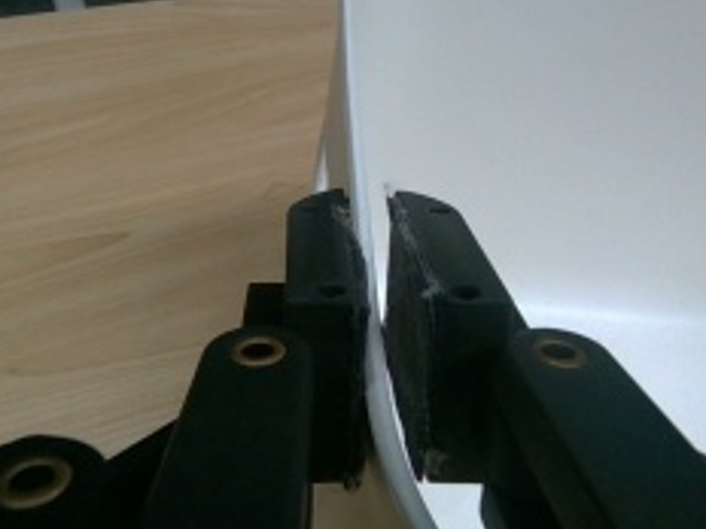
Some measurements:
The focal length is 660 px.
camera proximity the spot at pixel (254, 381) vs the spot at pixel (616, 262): spot at pixel (254, 381)
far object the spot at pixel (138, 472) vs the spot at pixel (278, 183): spot at pixel (278, 183)
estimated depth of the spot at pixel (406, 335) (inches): 3.4
